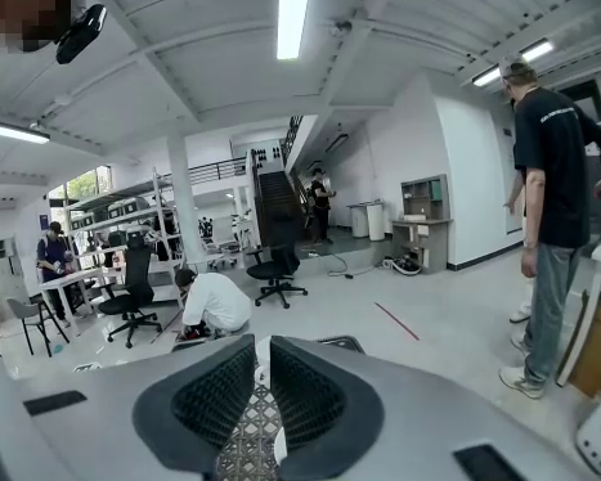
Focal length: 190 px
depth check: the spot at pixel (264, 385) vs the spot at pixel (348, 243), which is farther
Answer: the spot at pixel (348, 243)
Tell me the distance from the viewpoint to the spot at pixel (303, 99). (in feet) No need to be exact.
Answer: 9 ft
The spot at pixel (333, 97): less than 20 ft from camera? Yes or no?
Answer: yes
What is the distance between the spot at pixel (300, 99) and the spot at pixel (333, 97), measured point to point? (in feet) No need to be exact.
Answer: 2 ft
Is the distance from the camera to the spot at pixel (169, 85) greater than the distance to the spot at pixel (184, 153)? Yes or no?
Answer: no
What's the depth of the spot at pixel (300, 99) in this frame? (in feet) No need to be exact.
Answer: 9 ft
